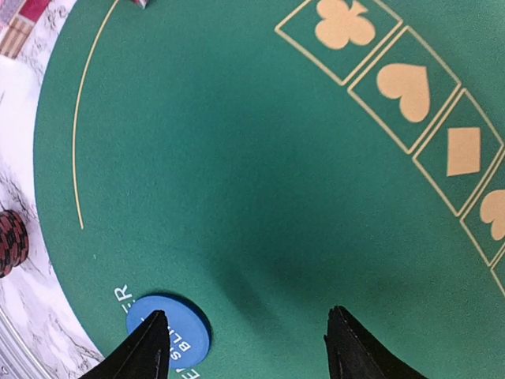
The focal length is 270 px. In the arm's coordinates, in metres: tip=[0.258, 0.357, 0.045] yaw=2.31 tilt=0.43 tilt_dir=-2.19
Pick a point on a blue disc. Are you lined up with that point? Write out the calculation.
Blue disc: pixel (189, 327)
Where the gripper would land: (254, 293)
Error right in the image ≈ -0.034 m
Error up in the image ≈ -0.021 m
Image right, in the arm's axes = (cos(yaw), sin(yaw)) = (cos(2.31), sin(2.31)) = (-0.674, 0.739)
Image up, in the arm's axes = (-sin(yaw), cos(yaw)) = (-0.739, -0.674)
Move = error right * image right + error up * image up = -0.034 * (-0.674, 0.739) + (-0.021) * (-0.739, -0.674) = (0.038, -0.011) m
New position = tip + move = (0.258, 0.357) + (0.038, -0.011) = (0.296, 0.346) m
Length of the move = sqrt(0.038^2 + (-0.011)^2) = 0.040 m
Lined up (within 0.02 m)? 0.040 >= 0.02, so no
